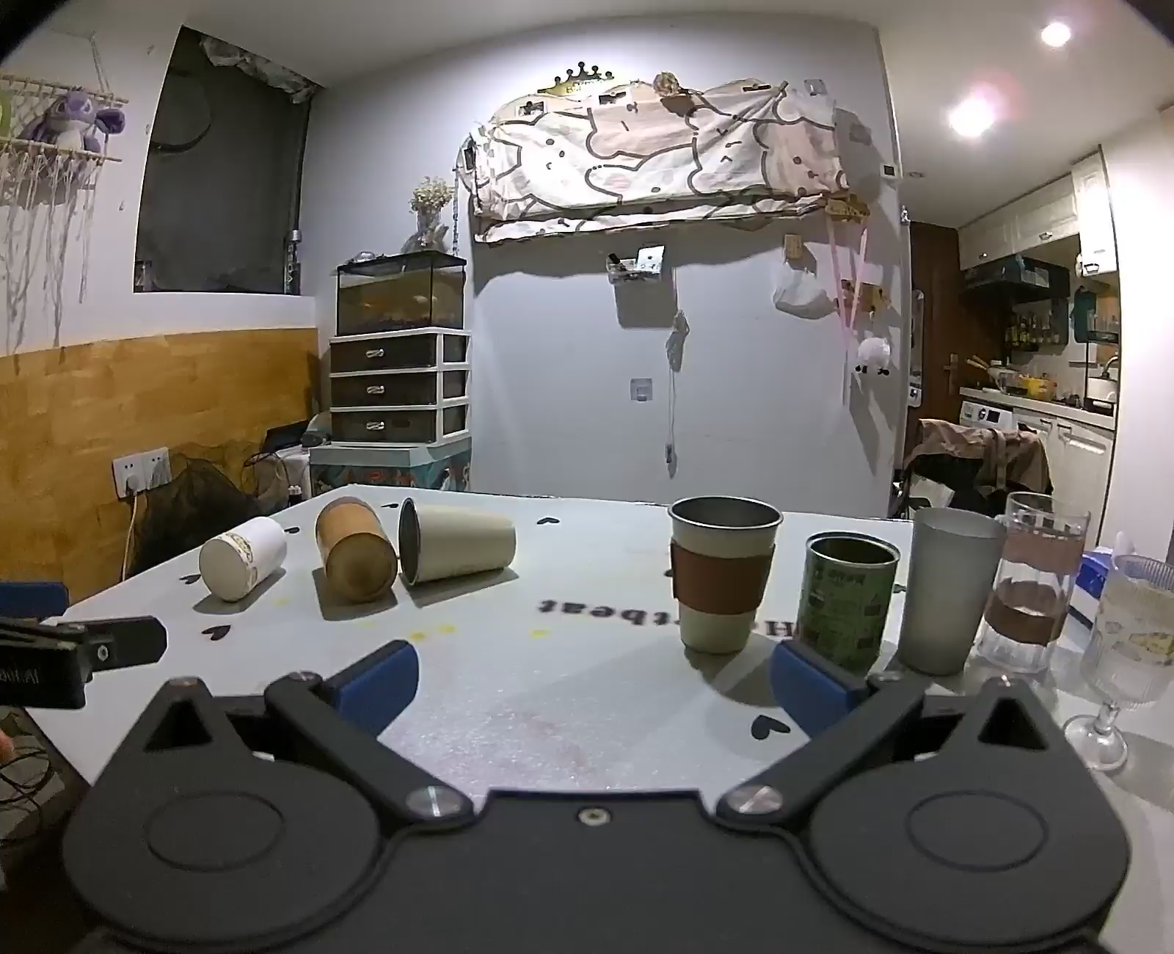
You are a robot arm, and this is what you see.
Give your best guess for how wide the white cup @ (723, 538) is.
2.7 inches
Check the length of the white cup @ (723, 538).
4.7 inches
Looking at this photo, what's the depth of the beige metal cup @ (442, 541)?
18.9 inches
